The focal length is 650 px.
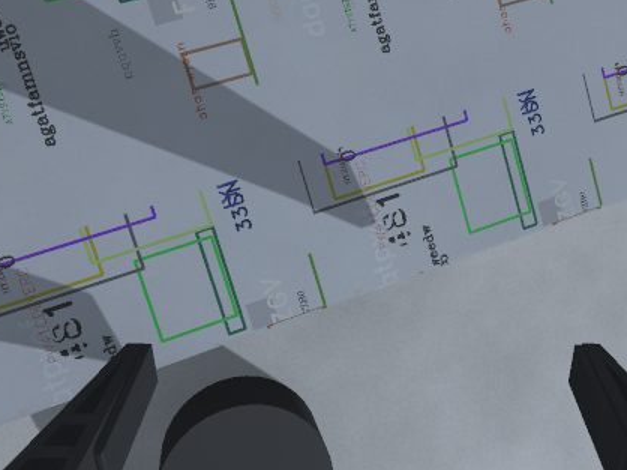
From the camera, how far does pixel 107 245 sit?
0.140 metres

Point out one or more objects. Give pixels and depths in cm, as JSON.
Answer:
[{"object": "cap", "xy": [243, 467], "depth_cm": 16.6}, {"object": "book", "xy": [252, 72], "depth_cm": 14.0}]

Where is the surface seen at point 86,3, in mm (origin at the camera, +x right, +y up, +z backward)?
(-46, 47, -133)

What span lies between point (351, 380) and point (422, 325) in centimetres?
2.6

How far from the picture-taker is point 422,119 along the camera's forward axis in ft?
0.486

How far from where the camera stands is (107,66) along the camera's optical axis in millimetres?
135

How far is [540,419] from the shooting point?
0.203 meters

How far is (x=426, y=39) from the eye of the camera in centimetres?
14.6

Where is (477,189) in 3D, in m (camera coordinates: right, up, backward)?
(0.039, 0.011, -0.153)

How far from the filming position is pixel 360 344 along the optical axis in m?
0.190

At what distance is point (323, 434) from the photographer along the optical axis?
0.191 m

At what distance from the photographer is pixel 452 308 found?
19.3 cm
